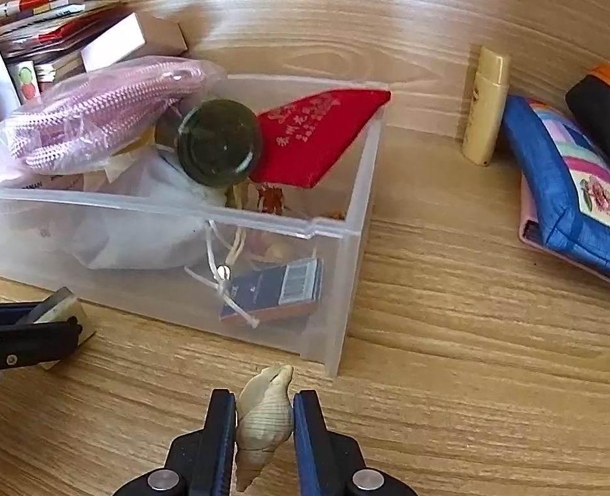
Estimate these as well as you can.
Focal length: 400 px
How far is the spot at pixel (93, 410) away from the spot at pixel (232, 271), in cm? No need to be exact. Just the number.
Answer: 9
The spot at pixel (216, 327) is how far from the camera, in cm? No need to be exact. Just the number.
Answer: 18
What's the depth to the spot at pixel (11, 34), in cm? No need to be exact. Just the number.
Answer: 25
How far is the spot at pixel (93, 410) from where the picture was taken, in cm? No need to be exact. Just the number.
Answer: 15
In the actual world, the spot at pixel (11, 34) is how far from the spot at pixel (568, 76), in cm? No need to be exact. Just the number.
Answer: 50
Find out if the spot at pixel (568, 76) is farther than 10 centimetres from the camera
Reply YES or NO.
Answer: YES
Which of the spot at pixel (232, 271) or the spot at pixel (472, 187) is the shorter distance from the camera?
Answer: spot at pixel (232, 271)
I'd like the distance from the camera to the spot at pixel (297, 412). (in cm) No need to be exact. Just the number.
Answer: 10
